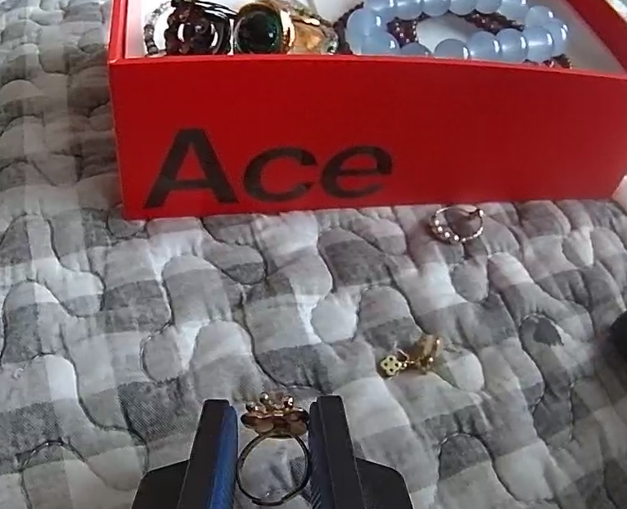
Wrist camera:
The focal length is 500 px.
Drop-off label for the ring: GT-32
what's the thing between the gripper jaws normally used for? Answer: Wearing on a finger as jewelry.
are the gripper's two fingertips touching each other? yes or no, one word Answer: No
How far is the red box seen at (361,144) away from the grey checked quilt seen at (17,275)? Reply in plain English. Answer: The distance from the red box seen at (361,144) to the grey checked quilt seen at (17,275) is 10.4 cm.
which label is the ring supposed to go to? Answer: The ring goes to GT-32.
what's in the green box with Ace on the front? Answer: Box is red, not green; it holds jewelry.
